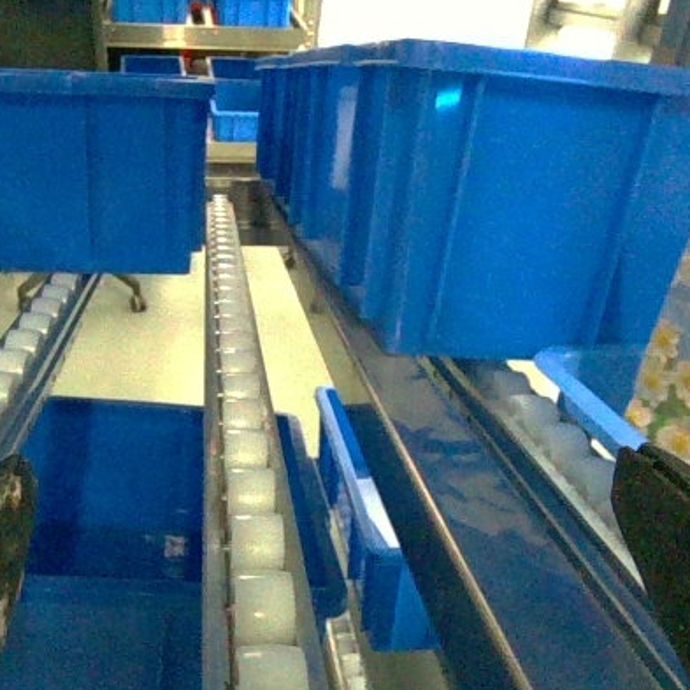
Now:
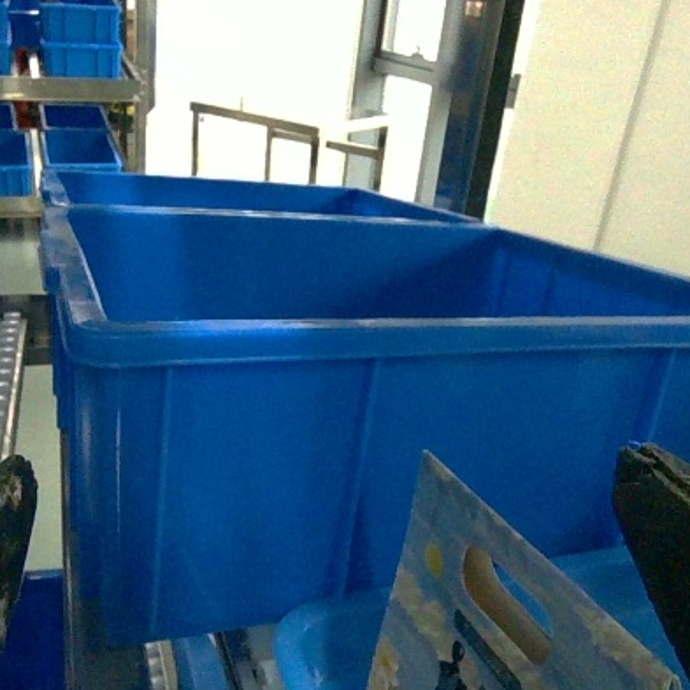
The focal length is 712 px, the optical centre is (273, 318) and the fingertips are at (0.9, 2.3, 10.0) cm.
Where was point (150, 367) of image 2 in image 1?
[466, 75]
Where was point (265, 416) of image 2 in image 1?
[553, 145]
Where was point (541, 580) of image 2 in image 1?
out of view
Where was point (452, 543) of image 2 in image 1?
out of view
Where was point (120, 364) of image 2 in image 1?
[443, 65]
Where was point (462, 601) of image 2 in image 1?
out of view
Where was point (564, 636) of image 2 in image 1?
out of view
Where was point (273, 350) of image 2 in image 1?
[573, 72]
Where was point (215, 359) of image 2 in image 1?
[522, 73]
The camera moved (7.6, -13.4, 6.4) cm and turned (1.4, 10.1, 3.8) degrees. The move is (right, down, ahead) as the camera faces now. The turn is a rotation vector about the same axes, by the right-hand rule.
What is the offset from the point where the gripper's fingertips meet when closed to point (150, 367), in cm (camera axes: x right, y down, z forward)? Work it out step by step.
Same point in image 1: (466, 75)
Lens distortion: small
Corrected for the turn = (466, 75) rotated by (-1.4, -10.1, -3.8) degrees = (320, 93)
Disparity in y = 93 - 367 = -274 px
Pixels from centre = 93 - 318 = -225 px
Depth = (focal length * move down - pixels from centre * move ahead) / disparity = (712 * (-13.4) - (-225) * 6.4) / (-274) = (-9540.8 - (-1440)) / (-274) = -8100.8 / (-274) = 29.6 cm
Right of the camera = (x - centre x) * depth / focal length = (150 - 273) * 29.6 / 712 = -5.1 cm
Down from the camera = (y - centre y) * depth / focal length = (367 - 318) * 29.6 / 712 = 2.0 cm
Offset = (right, down, depth) - fingertips = (-5.1, 2.0, 29.6) - (0.9, 2.3, 10.0) = (-6.0, -0.3, 19.6) cm
Between the fingers? no
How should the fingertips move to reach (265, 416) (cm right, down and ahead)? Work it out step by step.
Same point in image 1: (553, 145)
Lens distortion: small
Corrected for the turn = (553, 145) rotated by (-1.4, -10.1, -3.8) degrees = (404, 158)
Disparity in y = 158 - 416 = -258 px
Pixels from centre = 158 - 318 = -160 px
Depth = (focal length * move down - pixels from centre * move ahead) / disparity = (712 * (-13.4) - (-160) * 6.4) / (-258) = (-9540.8 - (-1024)) / (-258) = -8516.8 / (-258) = 33.0 cm
Right of the camera = (x - centre x) * depth / focal length = (265 - 273) * 33.0 / 712 = -0.4 cm
Down from the camera = (y - centre y) * depth / focal length = (416 - 318) * 33.0 / 712 = 4.5 cm
Offset = (right, down, depth) - fingertips = (-0.4, 4.5, 33.0) - (0.9, 2.3, 10.0) = (-1.3, 2.2, 23.0) cm
Between the fingers? no
